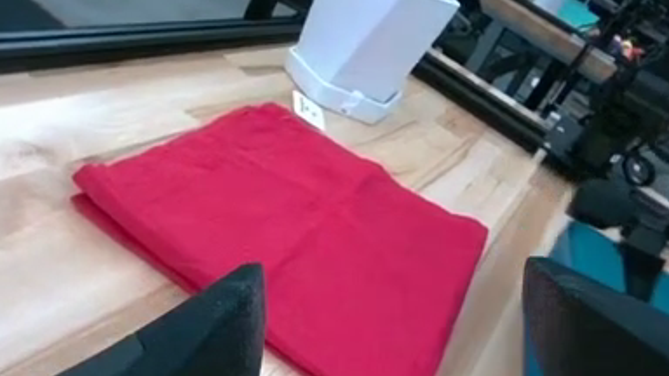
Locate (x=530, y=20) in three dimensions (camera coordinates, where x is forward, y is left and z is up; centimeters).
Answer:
(198.8, -69.6, 59.7)

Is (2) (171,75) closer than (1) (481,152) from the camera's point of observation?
Yes

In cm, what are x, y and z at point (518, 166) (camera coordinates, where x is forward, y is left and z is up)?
(68.2, -22.3, 2.7)

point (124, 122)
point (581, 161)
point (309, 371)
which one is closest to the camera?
point (309, 371)

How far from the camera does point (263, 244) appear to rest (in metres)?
0.35

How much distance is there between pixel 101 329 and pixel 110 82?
0.23 m

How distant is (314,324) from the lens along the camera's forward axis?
0.32 m

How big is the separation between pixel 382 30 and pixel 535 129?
34.9cm

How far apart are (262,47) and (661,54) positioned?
0.45 m

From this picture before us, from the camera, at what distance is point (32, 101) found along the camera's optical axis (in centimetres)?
37.5

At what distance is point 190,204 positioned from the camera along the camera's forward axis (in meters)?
0.35

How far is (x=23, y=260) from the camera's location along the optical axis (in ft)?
0.91

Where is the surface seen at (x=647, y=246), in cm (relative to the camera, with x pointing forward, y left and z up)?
(38.2, -21.4, -4.0)

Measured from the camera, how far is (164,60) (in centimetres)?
50.3

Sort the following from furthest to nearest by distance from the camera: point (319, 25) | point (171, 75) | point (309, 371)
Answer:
point (319, 25)
point (171, 75)
point (309, 371)

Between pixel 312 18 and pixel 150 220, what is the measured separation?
30.8 cm

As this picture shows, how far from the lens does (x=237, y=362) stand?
0.283 ft

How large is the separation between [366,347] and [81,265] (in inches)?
6.33

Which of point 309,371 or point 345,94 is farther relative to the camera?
point 345,94

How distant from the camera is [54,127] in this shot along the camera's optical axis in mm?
365

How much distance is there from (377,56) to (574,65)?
163.6 centimetres

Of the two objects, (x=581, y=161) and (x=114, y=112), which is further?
(x=581, y=161)

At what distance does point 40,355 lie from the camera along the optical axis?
24.3 centimetres
